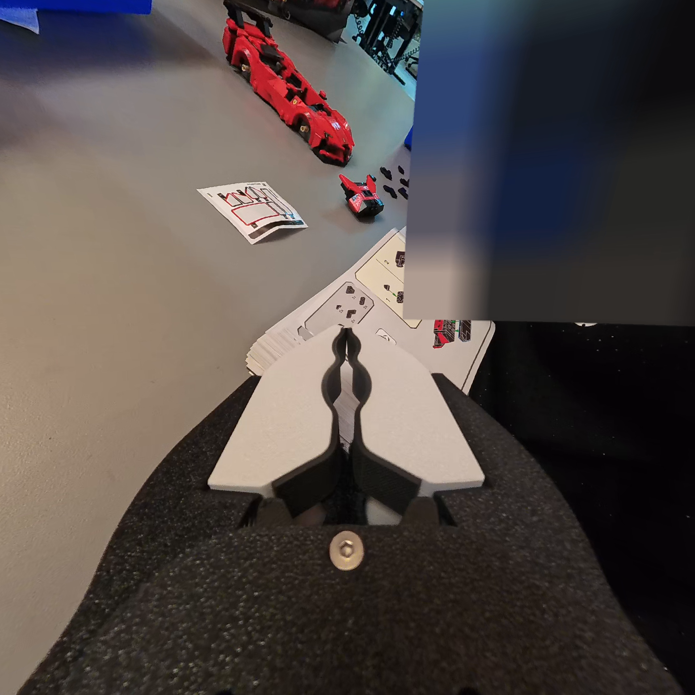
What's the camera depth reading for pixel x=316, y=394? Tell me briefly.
Estimated at 0.088 m.
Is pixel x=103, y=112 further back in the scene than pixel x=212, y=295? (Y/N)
Y
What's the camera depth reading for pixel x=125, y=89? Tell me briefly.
0.212 m.
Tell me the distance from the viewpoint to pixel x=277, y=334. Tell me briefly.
Pixel x=277, y=334 sits about 0.170 m away.
